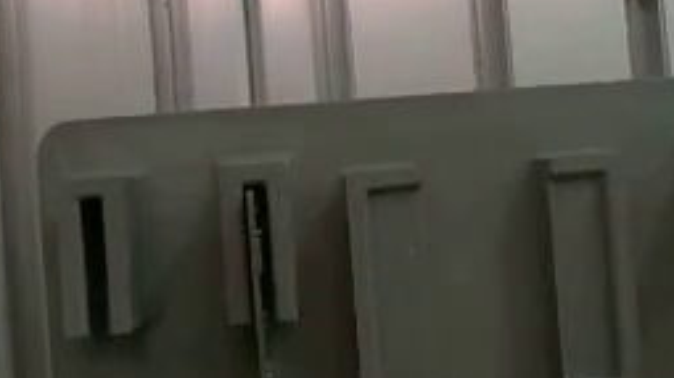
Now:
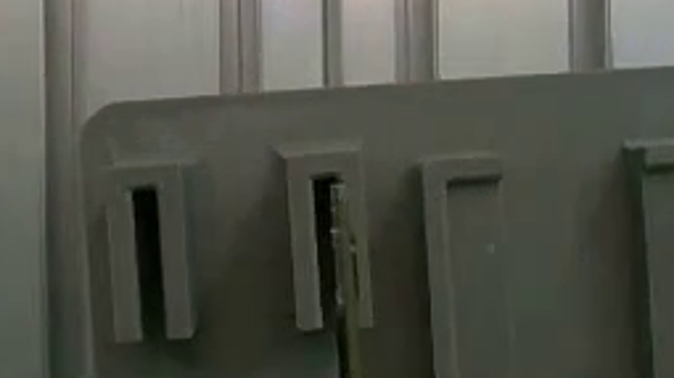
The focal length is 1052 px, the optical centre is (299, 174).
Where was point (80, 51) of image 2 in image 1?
[26, 87]
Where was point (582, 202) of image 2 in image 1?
[492, 196]
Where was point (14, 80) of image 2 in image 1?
out of view
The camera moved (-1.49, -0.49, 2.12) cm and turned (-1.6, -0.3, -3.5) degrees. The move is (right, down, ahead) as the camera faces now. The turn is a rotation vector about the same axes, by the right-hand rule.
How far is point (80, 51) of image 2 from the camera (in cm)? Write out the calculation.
Match in image 1: (26, 87)
Lens distortion: small
Corrected for the turn = (26, 87) rotated by (1.6, 0.3, 3.5) degrees = (38, 41)
Disparity in x = 38 - 80 = -42 px
Pixels from centre = 38 - 299 = -261 px
Depth = (focal length * move right - pixels from centre * move ahead) / disparity = (1052 * (-1.49) - (-261) * 2.12) / (-42) = (-1567.48 - (-553.32)) / (-42) = -1014.16 / (-42) = 24.1 cm
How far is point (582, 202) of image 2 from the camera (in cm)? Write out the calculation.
Match in image 1: (492, 196)
Lens distortion: small
Corrected for the turn = (492, 196) rotated by (1.6, 0.3, 3.5) degrees = (497, 179)
Disparity in x = 497 - 582 = -85 px
Pixels from centre = 497 - 299 = 198 px
Depth = (focal length * move right - pixels from centre * move ahead) / disparity = (1052 * (-1.49) - 198 * 2.12) / (-85) = (-1567.48 - 419.76) / (-85) = -1987.24 / (-85) = 23.4 cm
